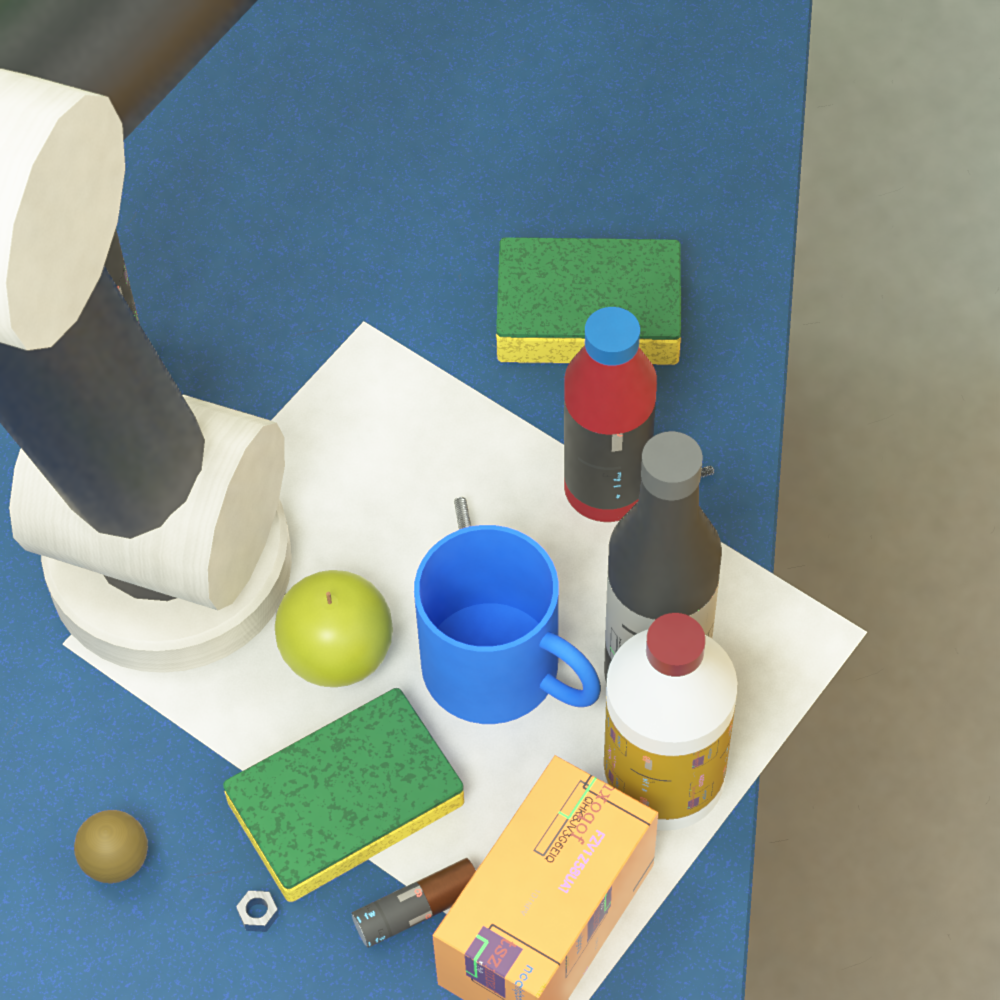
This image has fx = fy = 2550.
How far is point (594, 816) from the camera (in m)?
1.338
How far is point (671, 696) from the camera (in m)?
1.304
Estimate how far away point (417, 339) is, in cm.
158.6
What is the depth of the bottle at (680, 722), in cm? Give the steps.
Physical span ≈ 6.7 cm
Edges: (605, 718), (732, 725)
Apparent span = sqrt((732 - 605)^2 + (725 - 718)^2) = 127 px
Distance from the camera = focal length * physical span / apparent span = 2550 * 6.7 / 127 = 134.5 cm
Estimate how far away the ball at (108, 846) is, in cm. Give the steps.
Physical span ≈ 3.9 cm
Edges: (74, 846), (147, 846)
Apparent span = 147 - 74 = 73 px
Distance from the camera = focal length * physical span / apparent span = 2550 * 3.9 / 73 = 136.2 cm
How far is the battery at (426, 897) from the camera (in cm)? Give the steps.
Physical span ≈ 6.7 cm
Edges: (358, 930), (471, 876)
Apparent span = sqrt((471 - 358)^2 + (930 - 876)^2) = 125 px
Distance from the camera = focal length * physical span / apparent span = 2550 * 6.7 / 125 = 136.7 cm
